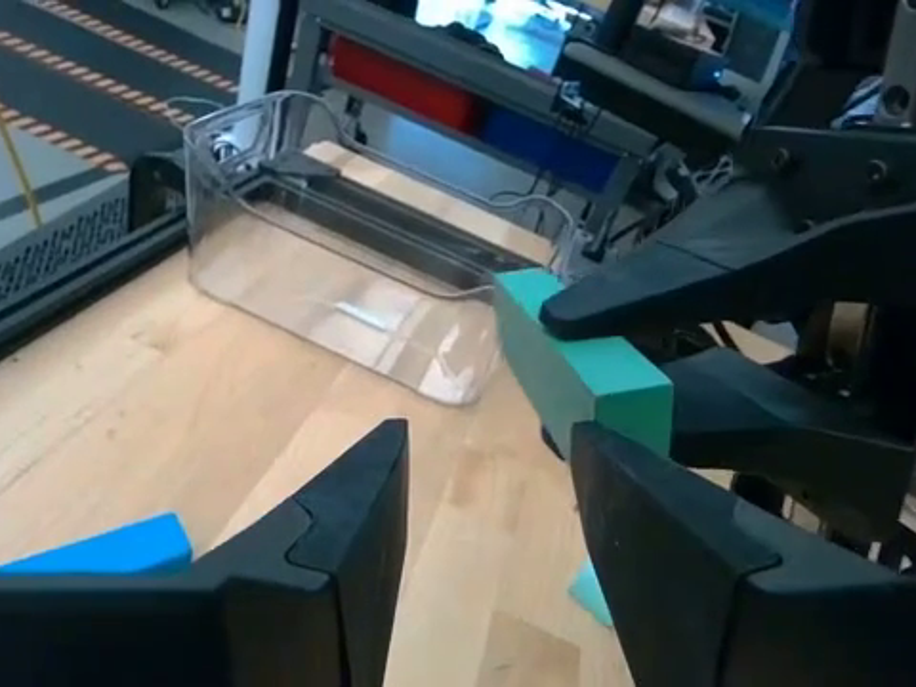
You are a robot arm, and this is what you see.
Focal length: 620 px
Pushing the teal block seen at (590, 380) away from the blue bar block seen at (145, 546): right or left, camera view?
right
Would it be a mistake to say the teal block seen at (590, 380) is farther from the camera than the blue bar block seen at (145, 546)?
yes
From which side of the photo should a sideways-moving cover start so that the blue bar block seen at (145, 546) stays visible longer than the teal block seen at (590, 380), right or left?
right
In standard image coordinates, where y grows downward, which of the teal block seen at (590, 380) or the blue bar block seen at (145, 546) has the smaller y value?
the teal block
